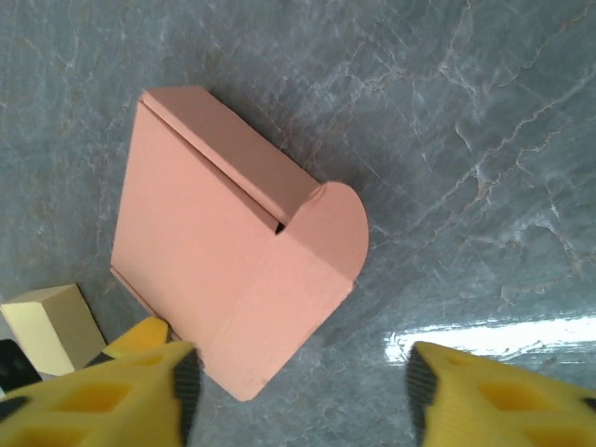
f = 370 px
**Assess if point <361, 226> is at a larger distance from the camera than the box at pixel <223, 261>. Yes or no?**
no

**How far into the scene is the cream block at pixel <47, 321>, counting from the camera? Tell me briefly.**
About 393 millimeters from the camera.

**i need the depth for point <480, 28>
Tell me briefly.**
136 millimeters or so.

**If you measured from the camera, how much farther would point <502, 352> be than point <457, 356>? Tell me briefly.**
95 millimeters behind.

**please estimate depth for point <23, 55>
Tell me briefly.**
Roughly 309 millimeters from the viewpoint.

